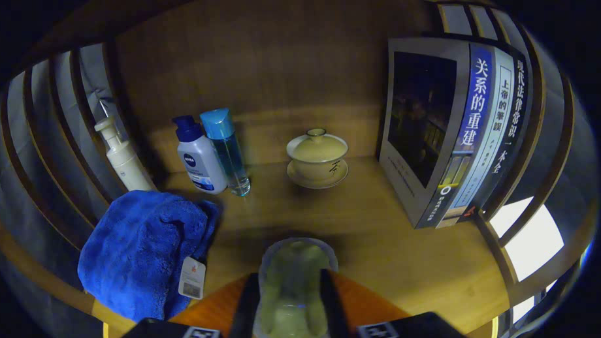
Checking the folded blue towel near (146,251) against the cream pump bottle near (123,156), the one with less depth is the folded blue towel.
Checking the wooden countertop near (387,234) against the saucer near (318,183), the one with less depth is the wooden countertop.
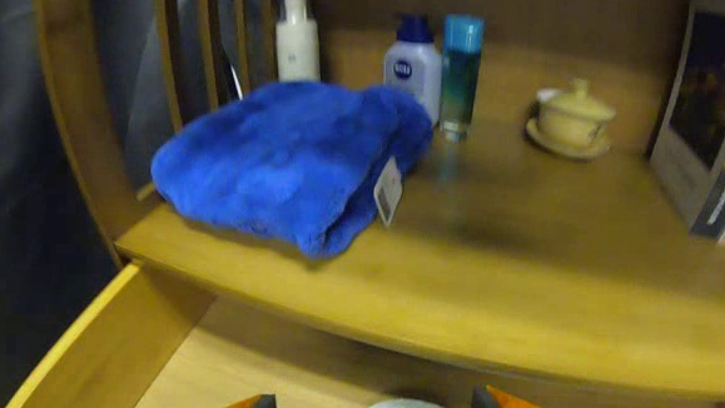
Checking pixel (710,139) against the open drawer near (93,374), the one with less depth is the open drawer near (93,374).
Checking pixel (514,180) against pixel (701,379), the one with less depth is pixel (701,379).
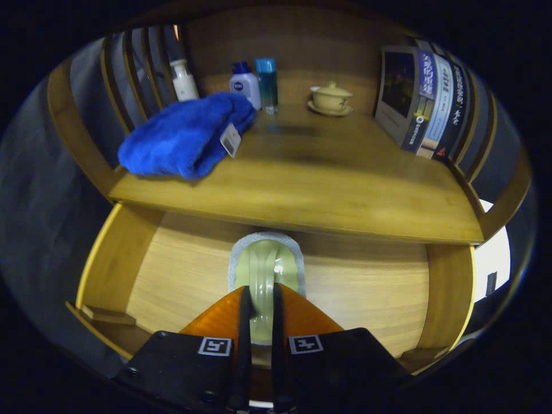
Checking the blue towel near (184,135) against the open drawer near (176,276), the one with less depth is the blue towel.
Checking pixel (394,249) against the countertop near (325,190), the one with less depth is the countertop near (325,190).
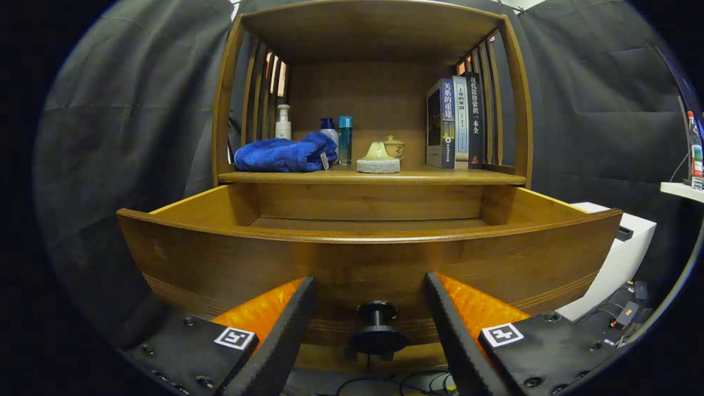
Checking the drawer near (365,256) against the blue towel near (284,154), the one with less depth is the drawer.
Checking pixel (554,147) against pixel (193,202), the one with less depth is pixel (193,202).
